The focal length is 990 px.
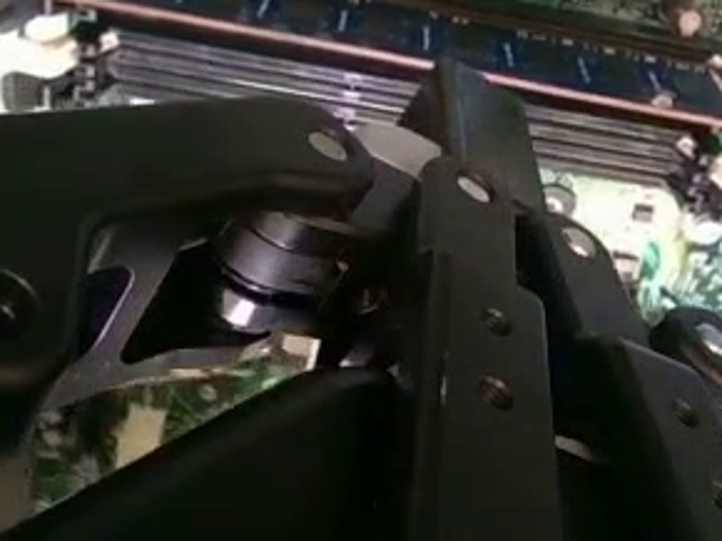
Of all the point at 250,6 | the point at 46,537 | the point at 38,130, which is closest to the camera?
the point at 46,537

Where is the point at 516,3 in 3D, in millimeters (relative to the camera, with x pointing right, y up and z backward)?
(33, 56, -201)

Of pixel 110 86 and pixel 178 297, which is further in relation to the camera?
pixel 110 86

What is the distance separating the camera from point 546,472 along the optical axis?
7.7 centimetres

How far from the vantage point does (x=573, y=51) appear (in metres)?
0.192

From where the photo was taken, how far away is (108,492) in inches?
2.77

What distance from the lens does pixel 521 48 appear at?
188mm

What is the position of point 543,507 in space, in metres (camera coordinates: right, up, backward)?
(0.013, -0.017, -0.073)

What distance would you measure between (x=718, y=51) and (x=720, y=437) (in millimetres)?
137

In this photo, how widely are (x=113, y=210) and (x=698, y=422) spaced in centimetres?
5.6

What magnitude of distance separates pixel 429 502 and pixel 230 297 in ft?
0.150

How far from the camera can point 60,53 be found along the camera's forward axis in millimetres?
200

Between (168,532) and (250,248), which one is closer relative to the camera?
(168,532)

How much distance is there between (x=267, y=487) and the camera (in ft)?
0.247

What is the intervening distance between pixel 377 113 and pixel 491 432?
137mm

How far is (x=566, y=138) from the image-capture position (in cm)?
21.6

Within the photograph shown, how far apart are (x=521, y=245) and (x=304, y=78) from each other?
0.323 feet

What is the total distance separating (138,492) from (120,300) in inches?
1.17

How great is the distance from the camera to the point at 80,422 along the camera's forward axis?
10.98 inches

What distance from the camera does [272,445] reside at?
7.9 cm

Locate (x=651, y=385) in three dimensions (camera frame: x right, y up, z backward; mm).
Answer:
(27, -11, -93)

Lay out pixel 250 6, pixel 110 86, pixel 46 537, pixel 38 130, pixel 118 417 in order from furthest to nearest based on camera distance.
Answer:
pixel 118 417
pixel 110 86
pixel 250 6
pixel 38 130
pixel 46 537

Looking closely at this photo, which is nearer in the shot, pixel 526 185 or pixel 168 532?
pixel 168 532
